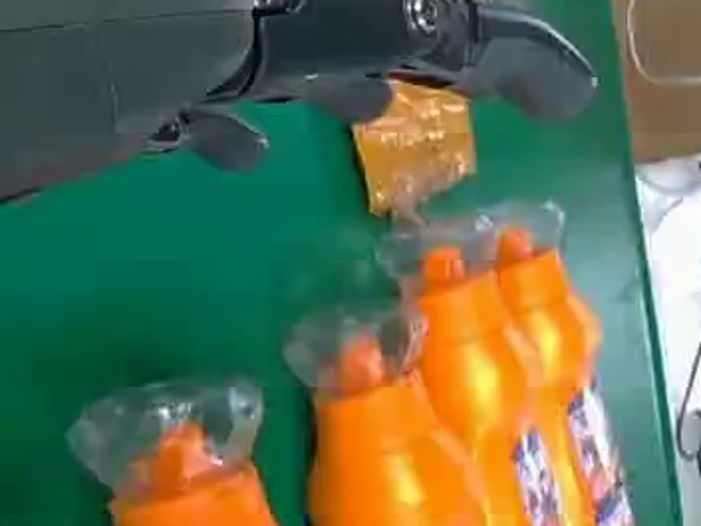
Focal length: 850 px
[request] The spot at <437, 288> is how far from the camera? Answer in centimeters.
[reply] around 42.3 cm
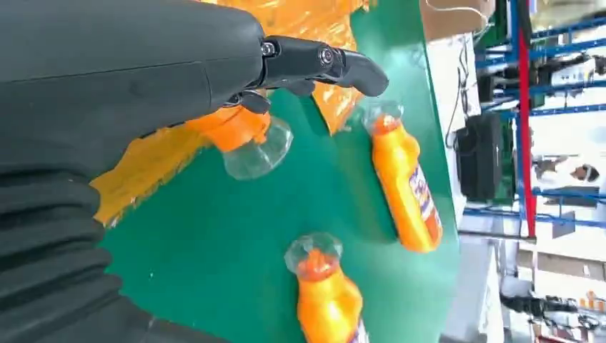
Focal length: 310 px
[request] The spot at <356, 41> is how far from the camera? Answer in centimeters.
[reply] around 46.4 cm
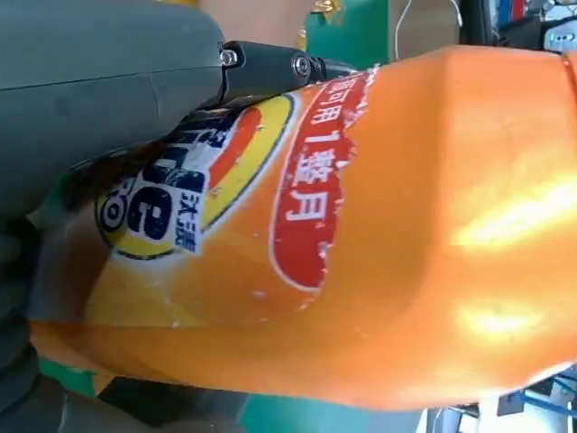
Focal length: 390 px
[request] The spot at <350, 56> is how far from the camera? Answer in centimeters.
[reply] around 59.7 cm
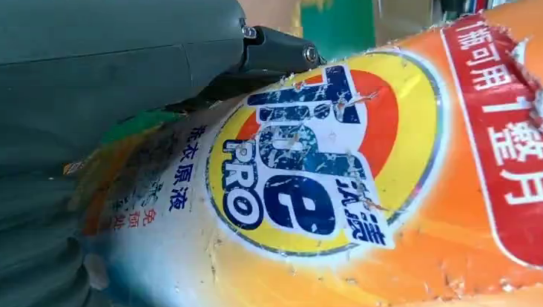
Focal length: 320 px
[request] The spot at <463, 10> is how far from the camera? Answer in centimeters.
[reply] around 65.7 cm
